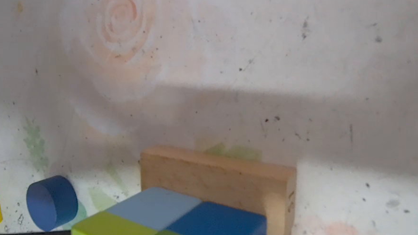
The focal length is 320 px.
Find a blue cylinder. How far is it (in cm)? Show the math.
Position in the image: (52, 203)
Edge pixels: (29, 212), (75, 193)
Size in the image = sqrt((75 - 29)**2 + (212 - 193)**2) = 50 px
Physical size ~ 3.0 cm
Distance = focal length * physical size / size in the image = 320 * 3.0 / 50 = 19.2 cm
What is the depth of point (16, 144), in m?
0.228
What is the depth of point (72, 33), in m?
0.186
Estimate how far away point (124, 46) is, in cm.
17.0
